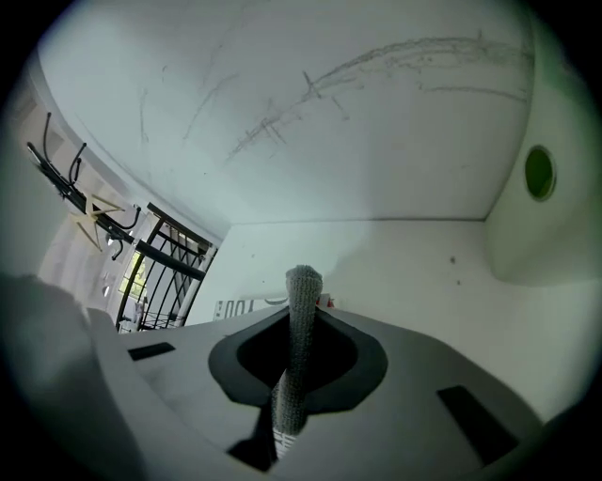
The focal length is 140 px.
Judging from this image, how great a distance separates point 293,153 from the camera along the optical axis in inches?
4.62

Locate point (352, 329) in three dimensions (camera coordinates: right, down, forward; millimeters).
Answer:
(28, 50, 69)

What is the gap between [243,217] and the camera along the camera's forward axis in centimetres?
29.7

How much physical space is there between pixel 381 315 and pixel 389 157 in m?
0.126

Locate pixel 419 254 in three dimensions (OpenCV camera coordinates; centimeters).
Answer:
(11.0, 1.5, 11.0)

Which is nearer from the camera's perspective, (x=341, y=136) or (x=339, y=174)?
(x=341, y=136)

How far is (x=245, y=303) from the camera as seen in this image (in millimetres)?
147

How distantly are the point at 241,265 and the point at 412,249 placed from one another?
259 millimetres

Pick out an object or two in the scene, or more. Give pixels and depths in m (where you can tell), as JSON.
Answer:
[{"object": "pale box", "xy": [541, 215]}, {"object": "wall", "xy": [282, 94]}, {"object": "grey cloth", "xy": [303, 281], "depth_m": 0.089}]

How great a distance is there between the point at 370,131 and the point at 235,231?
34.1cm

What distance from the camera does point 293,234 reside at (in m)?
0.216

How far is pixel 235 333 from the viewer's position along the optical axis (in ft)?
0.201

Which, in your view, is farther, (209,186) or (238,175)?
(209,186)

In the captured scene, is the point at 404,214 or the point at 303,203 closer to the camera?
the point at 404,214

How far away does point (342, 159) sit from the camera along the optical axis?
10.5 centimetres

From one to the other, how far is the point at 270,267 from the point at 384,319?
0.522 ft

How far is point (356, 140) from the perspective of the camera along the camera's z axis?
8.7cm

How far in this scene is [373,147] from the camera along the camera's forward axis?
0.086m
